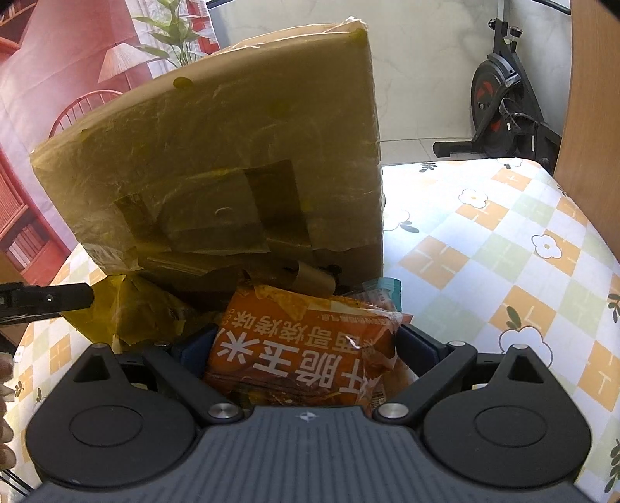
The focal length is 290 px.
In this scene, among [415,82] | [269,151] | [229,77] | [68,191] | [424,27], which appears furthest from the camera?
[415,82]

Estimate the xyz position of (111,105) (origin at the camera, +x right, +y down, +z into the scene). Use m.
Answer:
(-0.116, -0.090, 0.125)

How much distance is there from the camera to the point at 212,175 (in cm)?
15.9

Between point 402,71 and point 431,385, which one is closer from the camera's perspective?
point 431,385

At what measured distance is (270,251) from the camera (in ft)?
0.655

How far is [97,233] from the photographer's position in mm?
209

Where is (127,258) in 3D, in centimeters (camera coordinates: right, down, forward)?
(-16.2, 0.2, 22.5)

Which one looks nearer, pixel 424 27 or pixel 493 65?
pixel 493 65

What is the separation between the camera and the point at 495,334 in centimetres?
20.0

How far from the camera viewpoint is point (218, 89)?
120 millimetres

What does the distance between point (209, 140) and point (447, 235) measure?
258 mm

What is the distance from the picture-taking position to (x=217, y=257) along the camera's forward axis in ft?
0.690

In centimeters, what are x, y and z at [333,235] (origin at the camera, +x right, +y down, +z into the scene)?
(1.7, -1.4, 18.6)

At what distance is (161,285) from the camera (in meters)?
0.235

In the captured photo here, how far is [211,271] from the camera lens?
22.0 cm

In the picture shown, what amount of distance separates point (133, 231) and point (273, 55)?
0.169 metres

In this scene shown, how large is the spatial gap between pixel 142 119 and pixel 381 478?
182 millimetres

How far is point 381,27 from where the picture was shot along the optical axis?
1.063 m

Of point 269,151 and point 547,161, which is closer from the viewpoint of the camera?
point 269,151

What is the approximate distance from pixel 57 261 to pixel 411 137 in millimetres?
1804

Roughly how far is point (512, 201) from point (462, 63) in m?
1.347

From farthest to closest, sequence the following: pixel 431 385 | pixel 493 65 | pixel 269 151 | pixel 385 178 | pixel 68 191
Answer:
pixel 493 65 > pixel 385 178 > pixel 68 191 > pixel 269 151 > pixel 431 385

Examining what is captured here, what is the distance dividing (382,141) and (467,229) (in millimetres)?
1406
